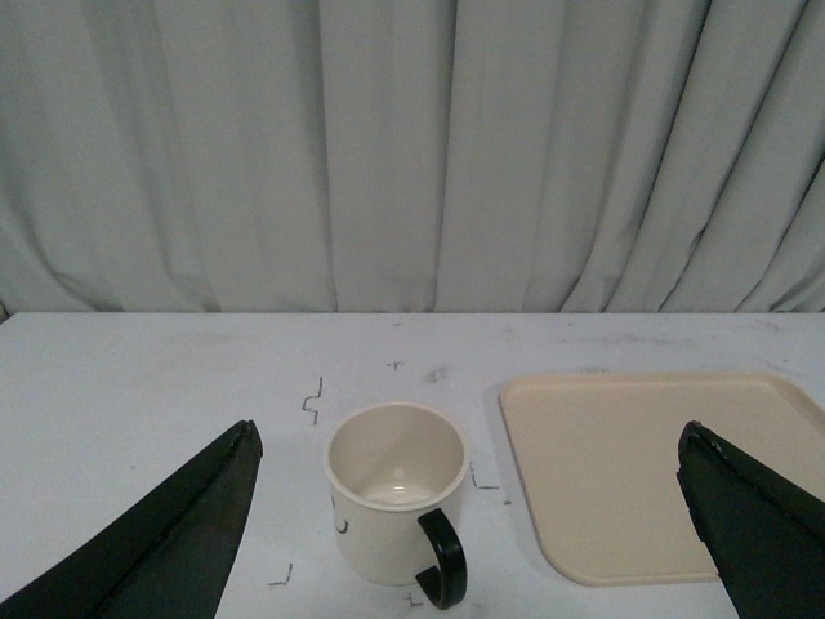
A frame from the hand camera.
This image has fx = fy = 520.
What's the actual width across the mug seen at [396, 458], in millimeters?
Best guess: 76 mm.
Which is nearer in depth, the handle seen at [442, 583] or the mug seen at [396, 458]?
The handle, by the look of it.
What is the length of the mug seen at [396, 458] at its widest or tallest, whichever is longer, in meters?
Approximately 0.116 m.
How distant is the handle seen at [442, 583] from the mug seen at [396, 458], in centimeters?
The distance is about 12.7 cm.
